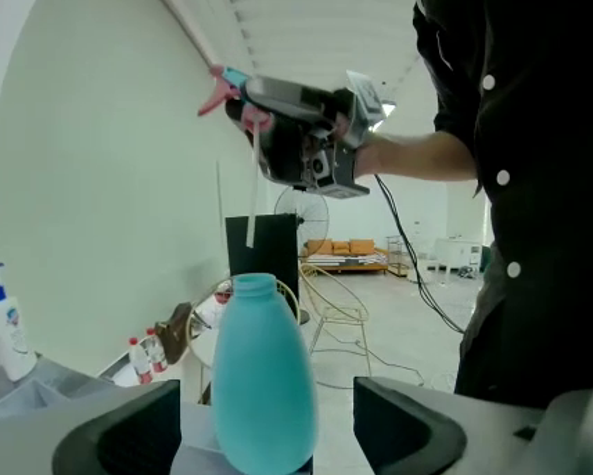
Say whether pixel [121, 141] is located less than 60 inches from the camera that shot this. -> yes
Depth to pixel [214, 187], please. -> 71.9 inches
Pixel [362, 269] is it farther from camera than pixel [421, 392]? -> yes
